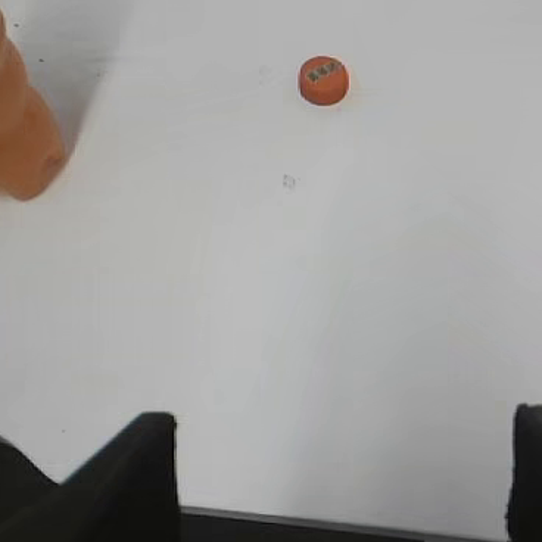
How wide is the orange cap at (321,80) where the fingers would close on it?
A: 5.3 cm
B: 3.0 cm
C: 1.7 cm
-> B
